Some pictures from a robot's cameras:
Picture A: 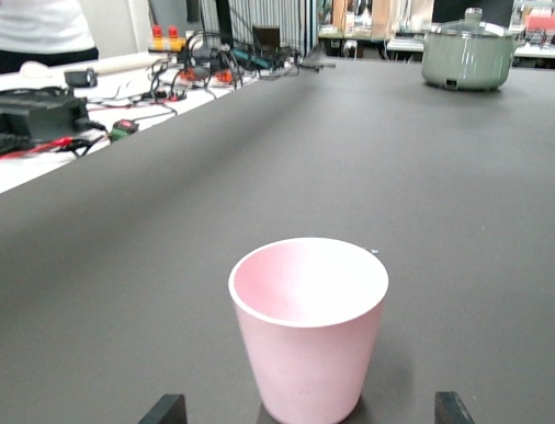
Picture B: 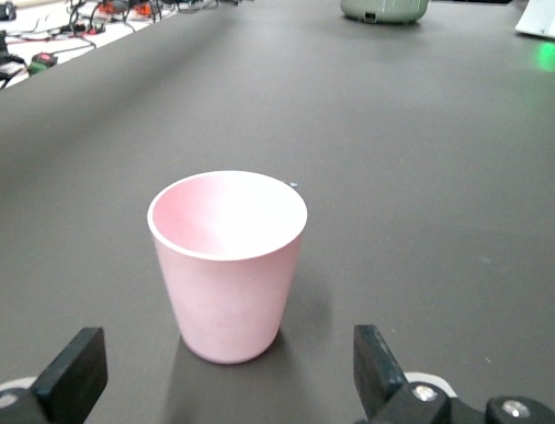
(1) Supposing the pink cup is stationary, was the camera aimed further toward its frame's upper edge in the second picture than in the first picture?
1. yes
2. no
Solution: 2. no
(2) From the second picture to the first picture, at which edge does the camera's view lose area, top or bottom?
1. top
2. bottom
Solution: 2. bottom
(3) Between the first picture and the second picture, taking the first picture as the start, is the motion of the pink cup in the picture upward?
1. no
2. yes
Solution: 2. yes
